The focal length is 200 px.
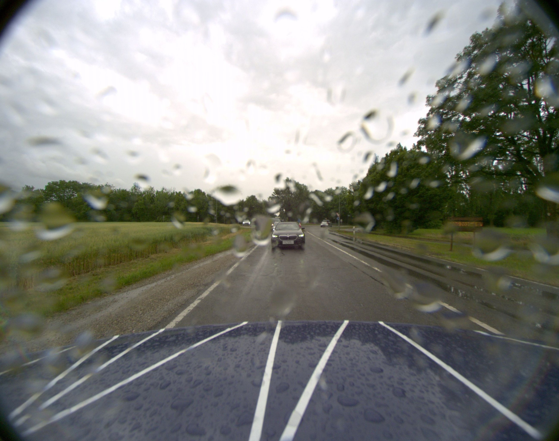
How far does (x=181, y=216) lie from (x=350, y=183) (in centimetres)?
5695

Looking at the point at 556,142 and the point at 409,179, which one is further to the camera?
the point at 409,179

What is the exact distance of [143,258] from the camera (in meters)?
9.42

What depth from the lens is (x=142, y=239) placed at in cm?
999

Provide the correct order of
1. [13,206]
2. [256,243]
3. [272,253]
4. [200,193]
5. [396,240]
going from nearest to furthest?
[272,253] → [256,243] → [396,240] → [200,193] → [13,206]

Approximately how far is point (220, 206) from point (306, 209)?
30023 millimetres

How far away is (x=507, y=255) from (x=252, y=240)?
14311 millimetres

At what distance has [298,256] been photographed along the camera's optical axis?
8800 mm

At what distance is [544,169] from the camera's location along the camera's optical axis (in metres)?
11.3

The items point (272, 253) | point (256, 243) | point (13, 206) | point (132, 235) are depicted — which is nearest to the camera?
point (272, 253)

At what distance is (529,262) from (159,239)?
17.1 m

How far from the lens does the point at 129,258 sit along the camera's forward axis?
884 cm

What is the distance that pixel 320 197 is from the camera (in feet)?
242

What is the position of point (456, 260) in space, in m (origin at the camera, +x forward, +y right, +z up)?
(8.21, 7.37, -1.57)

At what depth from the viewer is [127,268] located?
25.8 ft

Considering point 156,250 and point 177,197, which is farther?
point 177,197

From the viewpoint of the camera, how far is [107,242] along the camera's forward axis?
8.81 m

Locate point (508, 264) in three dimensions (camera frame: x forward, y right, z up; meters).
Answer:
(7.54, 8.75, -1.62)

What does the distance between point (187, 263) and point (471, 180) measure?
19611 millimetres

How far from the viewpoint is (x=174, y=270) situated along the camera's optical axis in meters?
6.93

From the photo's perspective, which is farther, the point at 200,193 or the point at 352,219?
the point at 352,219

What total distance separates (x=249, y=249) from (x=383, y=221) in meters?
22.1

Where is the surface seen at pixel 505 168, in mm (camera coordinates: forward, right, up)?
(16548, 18932, 4525)
